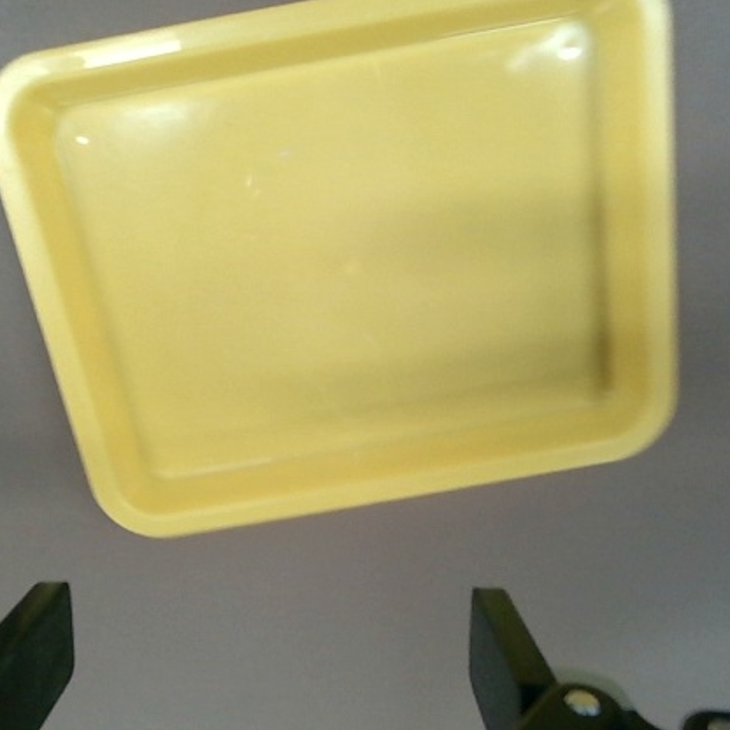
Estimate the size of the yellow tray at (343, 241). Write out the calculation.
Real size ≈ 33.4 cm
Opposite edges: (35, 308), (670, 192)
Apparent size = √((670 - 35)² + (308 - 192)²) = 646 px
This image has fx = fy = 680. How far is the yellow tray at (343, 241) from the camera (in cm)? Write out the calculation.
Distance from the camera = focal length × real size / apparent size = 680 × 33.4 / 646 = 35.2 cm
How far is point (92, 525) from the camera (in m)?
0.425
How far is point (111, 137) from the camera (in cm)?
35.6
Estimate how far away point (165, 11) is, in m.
0.340
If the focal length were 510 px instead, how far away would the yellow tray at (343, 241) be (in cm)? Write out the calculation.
Distance from the camera = focal length × real size / apparent size = 510 × 33.4 / 646 = 26.4 cm
